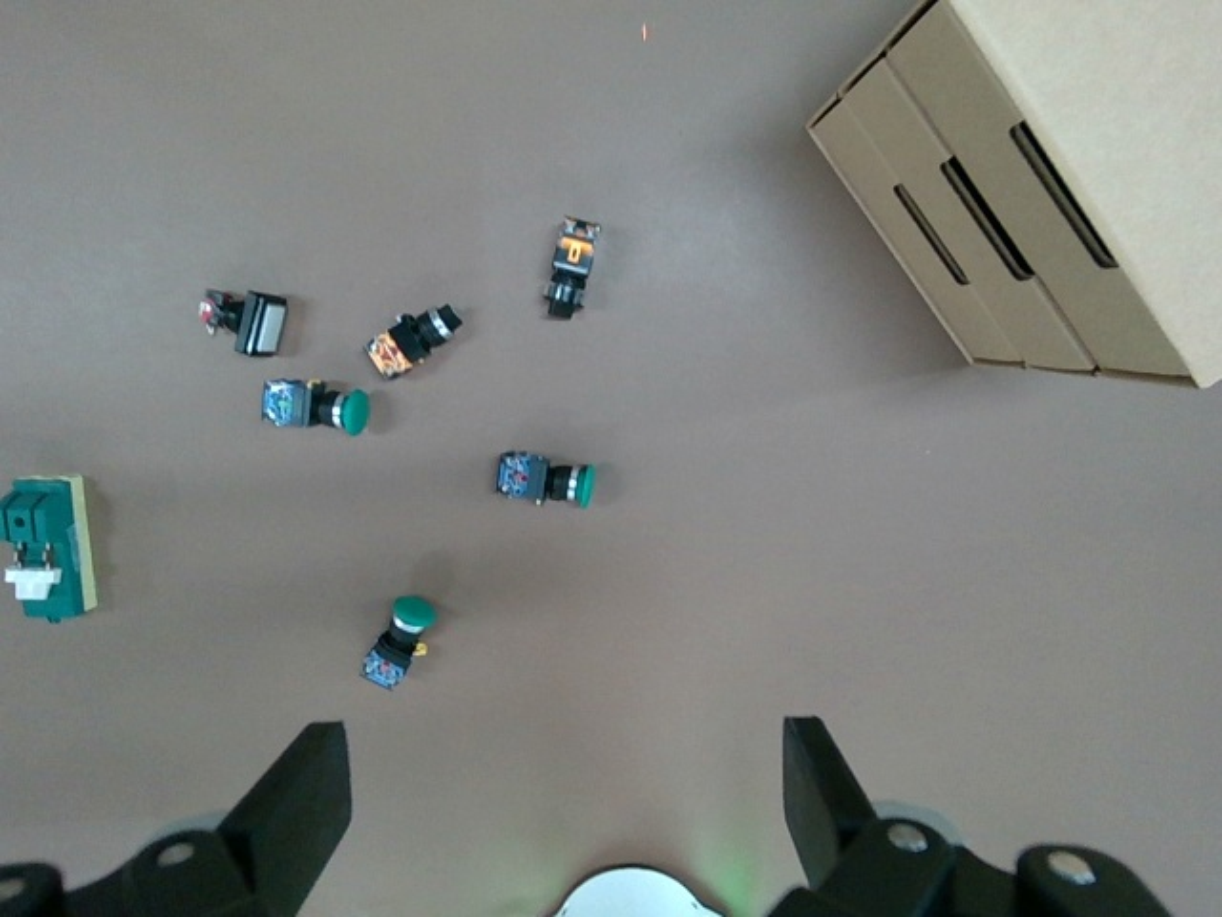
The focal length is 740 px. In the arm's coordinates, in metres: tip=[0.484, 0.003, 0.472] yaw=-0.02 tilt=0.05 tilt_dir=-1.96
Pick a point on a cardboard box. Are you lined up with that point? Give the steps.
Cardboard box: at (1070, 170)
Spot straight below the gripper: (607, 439)
Error right in the picture ≈ 0.234 m
Error up in the picture ≈ 0.164 m
Picture right, in the arm's axes = (cos(yaw), sin(yaw)) = (cos(-0.02), sin(-0.02)) = (1.000, -0.020)
Picture up, in the arm's axes = (-sin(yaw), cos(yaw)) = (0.020, 1.000)
Move = error right × picture right + error up × picture up = 0.234 × (1.000, -0.020) + 0.164 × (0.020, 1.000) = (0.237, 0.159) m
New position = tip + move = (0.484, 0.003) + (0.237, 0.159) = (0.721, 0.162) m
Distance to move = √(0.237² + 0.159²) = 0.285 m
Lined up (within 0.02 m)? 0.285 ≥ 0.02, so no
